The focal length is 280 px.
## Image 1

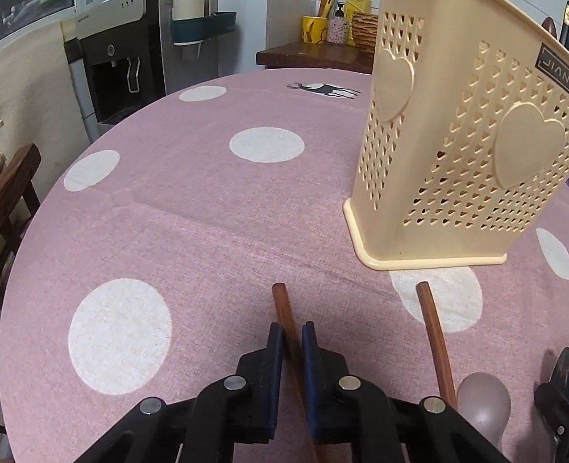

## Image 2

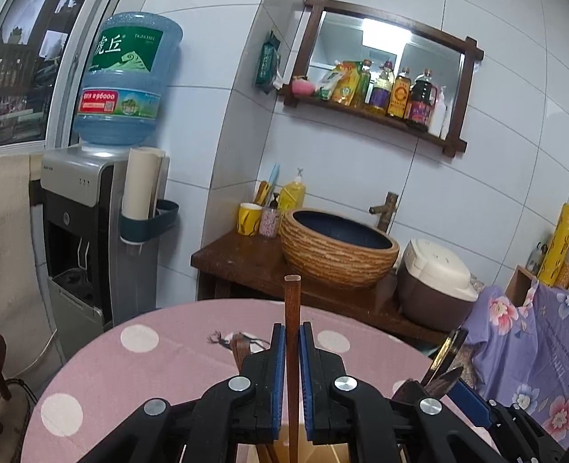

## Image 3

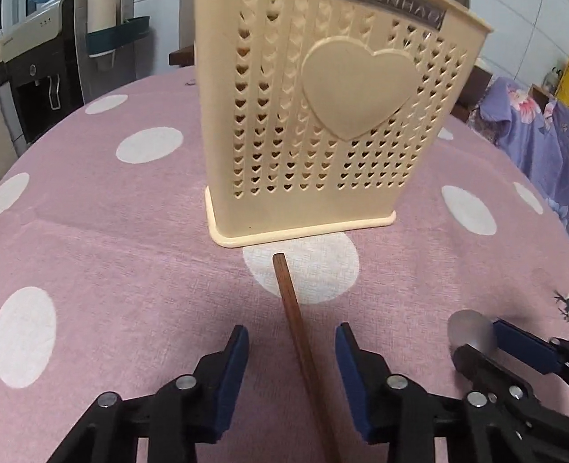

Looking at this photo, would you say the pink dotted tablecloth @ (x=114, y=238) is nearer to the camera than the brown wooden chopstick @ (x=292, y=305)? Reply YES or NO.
NO.

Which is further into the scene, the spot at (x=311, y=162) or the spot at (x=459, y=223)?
The spot at (x=459, y=223).

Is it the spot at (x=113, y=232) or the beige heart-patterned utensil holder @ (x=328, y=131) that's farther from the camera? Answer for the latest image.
The spot at (x=113, y=232).

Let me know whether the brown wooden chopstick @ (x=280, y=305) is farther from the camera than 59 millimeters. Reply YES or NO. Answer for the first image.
YES.

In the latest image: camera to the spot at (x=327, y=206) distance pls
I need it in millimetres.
Approximately 161 millimeters.

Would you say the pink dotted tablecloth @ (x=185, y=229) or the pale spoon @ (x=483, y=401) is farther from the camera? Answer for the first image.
The pink dotted tablecloth.

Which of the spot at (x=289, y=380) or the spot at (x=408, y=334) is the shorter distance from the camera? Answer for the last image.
The spot at (x=289, y=380).

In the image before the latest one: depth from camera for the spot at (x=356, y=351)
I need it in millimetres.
Approximately 505 millimeters.

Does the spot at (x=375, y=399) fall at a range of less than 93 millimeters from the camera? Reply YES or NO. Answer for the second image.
YES.

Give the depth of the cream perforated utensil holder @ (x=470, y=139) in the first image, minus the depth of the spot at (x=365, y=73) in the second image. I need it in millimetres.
-784 millimeters.

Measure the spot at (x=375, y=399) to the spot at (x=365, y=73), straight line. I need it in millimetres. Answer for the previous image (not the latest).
Approximately 1068 millimeters.

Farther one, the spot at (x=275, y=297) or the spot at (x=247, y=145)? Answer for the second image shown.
The spot at (x=247, y=145).

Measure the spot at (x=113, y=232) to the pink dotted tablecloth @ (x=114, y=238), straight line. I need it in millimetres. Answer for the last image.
Approximately 6 millimeters.

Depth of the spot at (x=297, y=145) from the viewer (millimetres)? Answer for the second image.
Approximately 1073 millimeters.

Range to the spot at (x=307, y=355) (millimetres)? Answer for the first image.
Approximately 92 millimeters.

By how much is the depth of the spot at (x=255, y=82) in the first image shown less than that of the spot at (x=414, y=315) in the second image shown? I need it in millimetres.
257 millimeters.

